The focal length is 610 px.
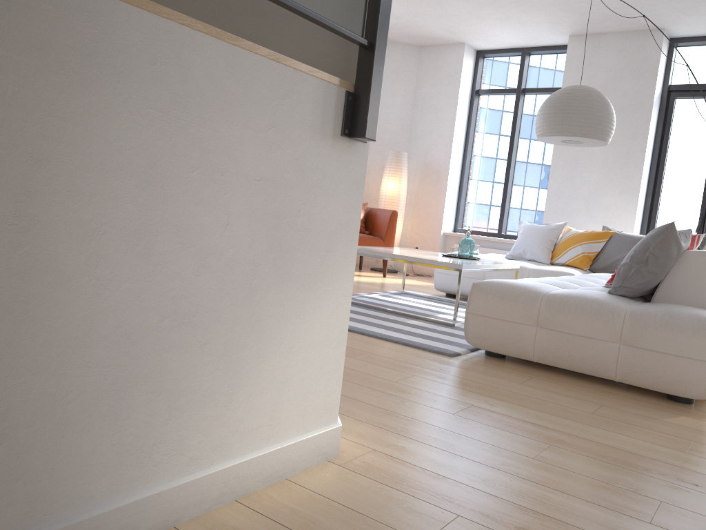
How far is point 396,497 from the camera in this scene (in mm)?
1576

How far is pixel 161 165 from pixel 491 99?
7.47 m

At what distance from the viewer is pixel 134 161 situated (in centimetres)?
113

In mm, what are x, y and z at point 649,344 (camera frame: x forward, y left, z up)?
(2873, -1394, -374)

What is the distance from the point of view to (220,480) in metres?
1.41

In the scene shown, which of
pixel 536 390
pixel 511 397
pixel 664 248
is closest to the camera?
pixel 511 397

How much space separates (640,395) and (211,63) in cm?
261

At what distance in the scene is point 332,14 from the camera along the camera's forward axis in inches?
58.0

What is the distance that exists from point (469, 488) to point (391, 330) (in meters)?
2.13

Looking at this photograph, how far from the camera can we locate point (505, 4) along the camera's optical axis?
20.6 feet

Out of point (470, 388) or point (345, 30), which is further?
point (470, 388)

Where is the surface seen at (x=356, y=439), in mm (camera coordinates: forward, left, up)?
(1945, -10, -556)

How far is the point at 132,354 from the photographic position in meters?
1.19

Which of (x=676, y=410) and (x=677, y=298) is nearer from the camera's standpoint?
(x=676, y=410)

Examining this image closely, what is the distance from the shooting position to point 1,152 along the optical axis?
943 mm

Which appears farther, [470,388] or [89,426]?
[470,388]

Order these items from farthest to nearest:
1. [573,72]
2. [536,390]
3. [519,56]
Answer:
1. [519,56]
2. [573,72]
3. [536,390]

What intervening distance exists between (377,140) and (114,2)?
725cm

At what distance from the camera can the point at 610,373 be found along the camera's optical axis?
3.00 meters

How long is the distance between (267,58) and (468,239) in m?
3.87

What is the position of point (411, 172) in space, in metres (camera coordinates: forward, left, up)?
(8.21, -0.79, 1.25)

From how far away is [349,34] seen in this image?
1.52 meters

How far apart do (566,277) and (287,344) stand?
3381 millimetres
